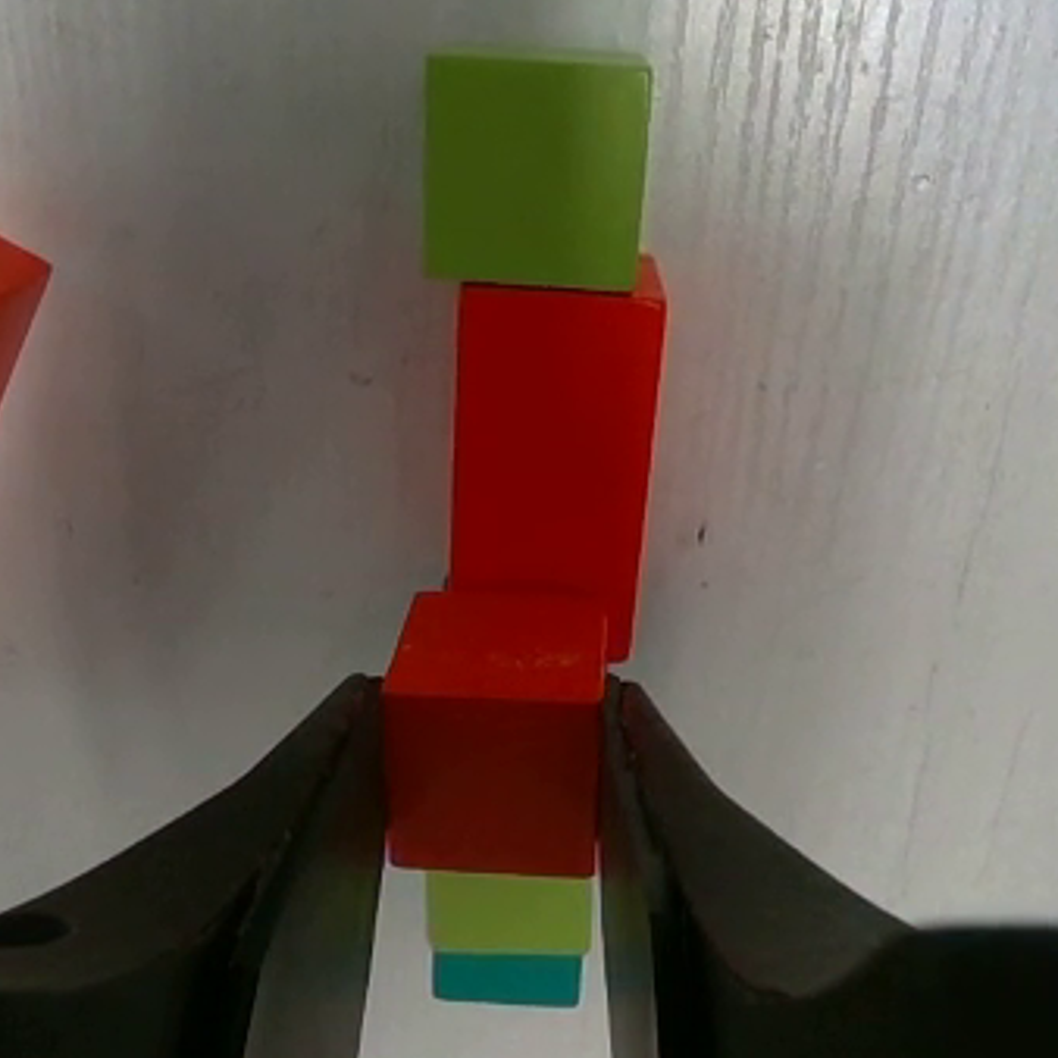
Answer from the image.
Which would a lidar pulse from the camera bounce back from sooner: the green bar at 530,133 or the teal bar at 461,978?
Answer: the green bar
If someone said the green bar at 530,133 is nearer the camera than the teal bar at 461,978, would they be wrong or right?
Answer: right
